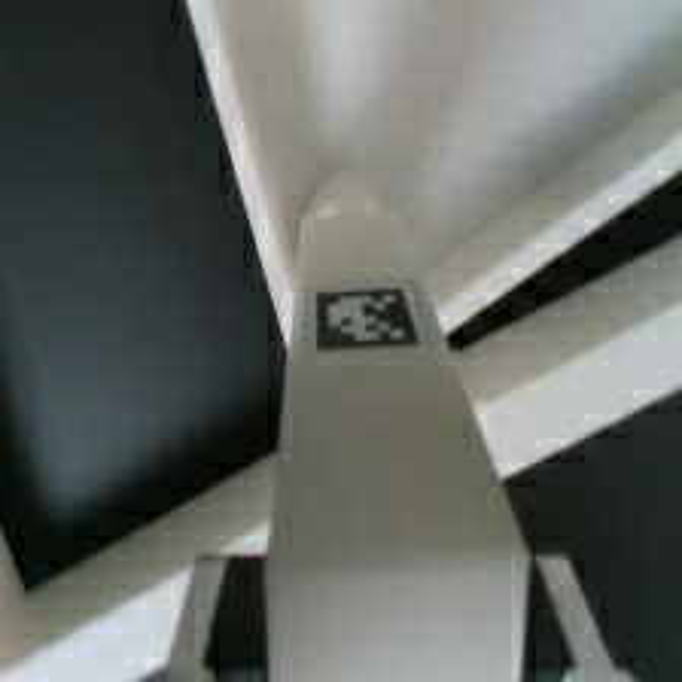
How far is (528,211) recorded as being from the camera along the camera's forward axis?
19.0 cm

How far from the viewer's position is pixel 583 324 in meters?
0.19

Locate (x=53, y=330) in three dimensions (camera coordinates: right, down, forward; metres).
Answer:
(-0.118, -0.001, 0.194)

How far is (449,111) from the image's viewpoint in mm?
184

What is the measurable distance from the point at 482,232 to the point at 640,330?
0.199 feet

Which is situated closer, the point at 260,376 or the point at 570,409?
the point at 570,409

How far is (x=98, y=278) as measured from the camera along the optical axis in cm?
19.1

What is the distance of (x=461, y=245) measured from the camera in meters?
0.20

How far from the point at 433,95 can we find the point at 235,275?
0.286ft

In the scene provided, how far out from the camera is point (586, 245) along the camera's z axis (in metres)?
0.20

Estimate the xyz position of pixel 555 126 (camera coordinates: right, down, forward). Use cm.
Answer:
(8.2, -4.6, 18.8)

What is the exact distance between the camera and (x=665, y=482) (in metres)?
0.23

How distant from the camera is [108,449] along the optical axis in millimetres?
207

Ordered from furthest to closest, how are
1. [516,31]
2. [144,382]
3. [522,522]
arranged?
1. [522,522]
2. [144,382]
3. [516,31]

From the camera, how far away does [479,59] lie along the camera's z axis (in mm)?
181

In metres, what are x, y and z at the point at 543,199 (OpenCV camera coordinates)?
(0.078, -0.030, 0.190)

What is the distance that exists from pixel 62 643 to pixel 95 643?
1.3 centimetres

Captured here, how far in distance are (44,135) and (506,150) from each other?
0.17m

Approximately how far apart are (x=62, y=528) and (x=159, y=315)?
0.07m

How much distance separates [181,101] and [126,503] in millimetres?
103

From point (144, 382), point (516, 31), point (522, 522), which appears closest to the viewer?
point (516, 31)

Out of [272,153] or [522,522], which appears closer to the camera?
[272,153]
